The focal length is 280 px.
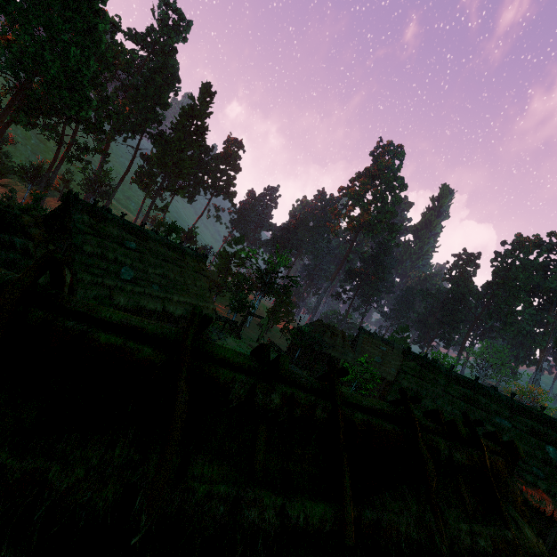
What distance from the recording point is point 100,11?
3171 cm

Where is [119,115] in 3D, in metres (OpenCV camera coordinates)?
(-24.61, -25.21, 43.69)

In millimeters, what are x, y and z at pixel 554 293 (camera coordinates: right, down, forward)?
(65114, 3477, 67995)

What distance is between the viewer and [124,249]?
18.7 metres

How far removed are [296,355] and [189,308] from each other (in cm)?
1793

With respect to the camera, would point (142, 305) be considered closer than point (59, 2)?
Yes

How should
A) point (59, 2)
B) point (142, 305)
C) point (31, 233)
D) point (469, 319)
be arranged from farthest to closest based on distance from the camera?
point (469, 319) > point (59, 2) > point (142, 305) > point (31, 233)

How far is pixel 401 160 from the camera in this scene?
3076 inches

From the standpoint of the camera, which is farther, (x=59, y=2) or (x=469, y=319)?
(x=469, y=319)

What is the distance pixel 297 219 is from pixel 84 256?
212 ft

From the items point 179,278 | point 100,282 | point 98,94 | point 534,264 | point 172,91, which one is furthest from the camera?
point 534,264

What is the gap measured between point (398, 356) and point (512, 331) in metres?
45.9

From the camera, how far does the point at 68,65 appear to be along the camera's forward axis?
1269 inches

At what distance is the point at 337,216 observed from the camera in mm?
74055

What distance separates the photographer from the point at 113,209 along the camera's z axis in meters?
63.4

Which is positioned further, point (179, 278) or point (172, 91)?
point (172, 91)

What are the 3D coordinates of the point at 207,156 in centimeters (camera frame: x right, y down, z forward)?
(-1561, -2677, 6214)

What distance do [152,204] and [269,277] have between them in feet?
95.5

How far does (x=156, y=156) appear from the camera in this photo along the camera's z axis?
51502 millimetres

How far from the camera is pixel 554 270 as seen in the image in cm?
6888

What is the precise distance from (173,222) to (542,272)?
84.3 meters

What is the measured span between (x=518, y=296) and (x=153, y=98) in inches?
3318

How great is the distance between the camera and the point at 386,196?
7043 cm
